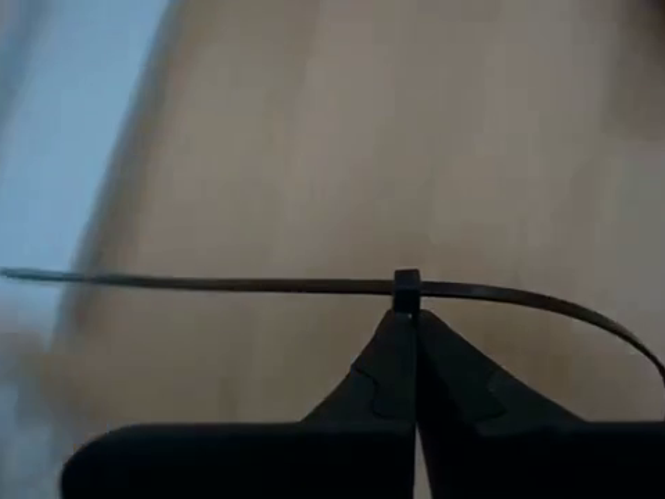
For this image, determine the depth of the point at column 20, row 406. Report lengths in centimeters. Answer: 14.2cm.
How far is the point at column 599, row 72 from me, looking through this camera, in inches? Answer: 4.7in.
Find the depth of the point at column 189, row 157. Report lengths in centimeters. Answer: 14.0cm.
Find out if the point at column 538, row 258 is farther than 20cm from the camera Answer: No.
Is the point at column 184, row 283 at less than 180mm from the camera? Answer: Yes.
